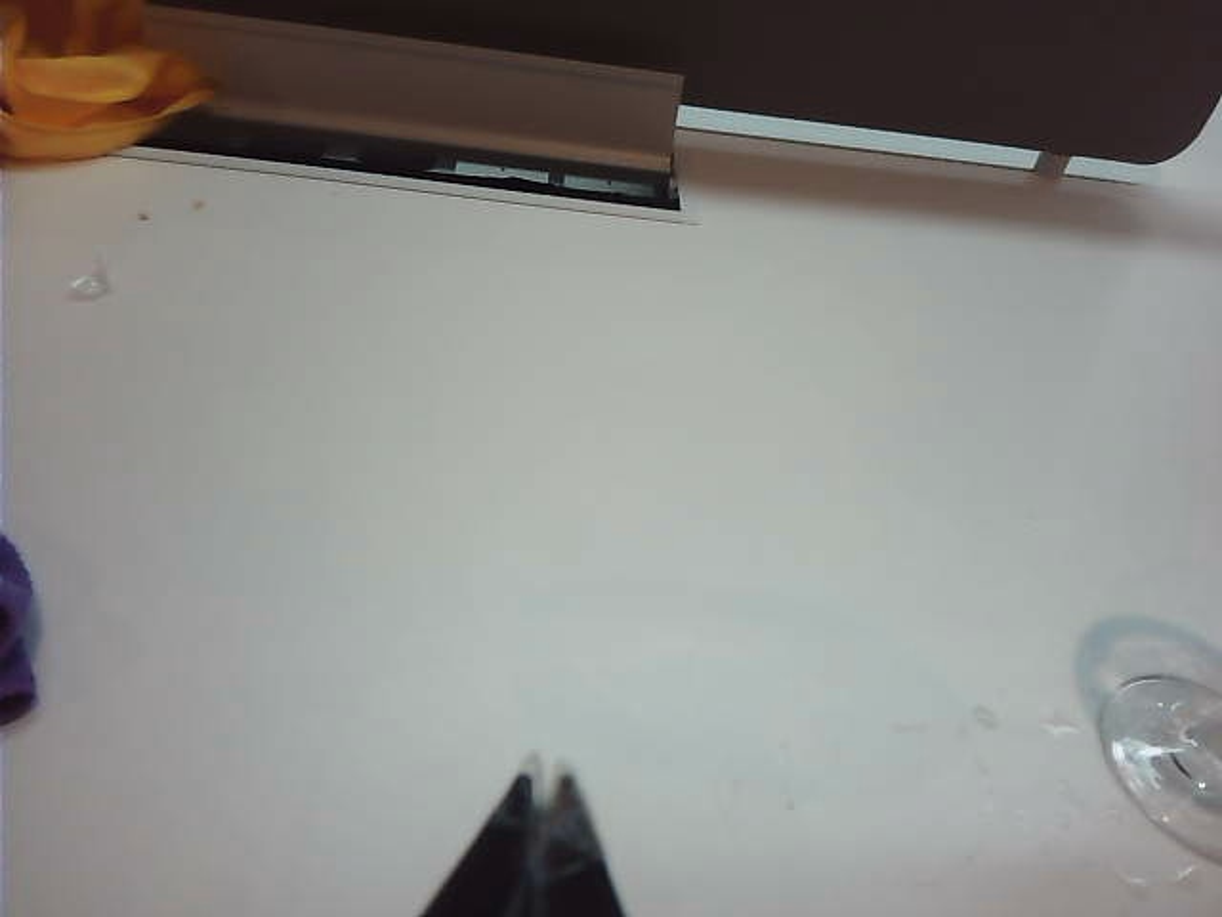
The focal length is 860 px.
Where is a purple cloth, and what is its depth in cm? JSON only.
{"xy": [12, 633], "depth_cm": 26.7}
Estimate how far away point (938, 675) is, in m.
0.33
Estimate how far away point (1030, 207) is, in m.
0.66
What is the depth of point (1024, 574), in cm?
37.6
